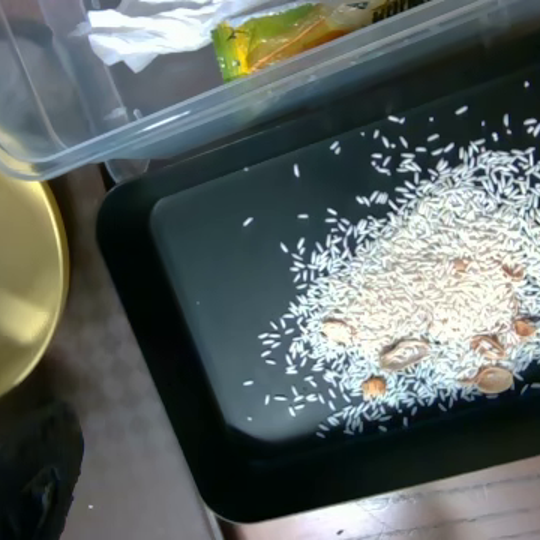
* **Image up/down needed from the gripper's centerline for the black tray located at <270, 473>:** down
* **gripper advance to level with the black tray located at <270, 473>:** 13.8cm
* **the black tray located at <270, 473> left-right relation to gripper:** left
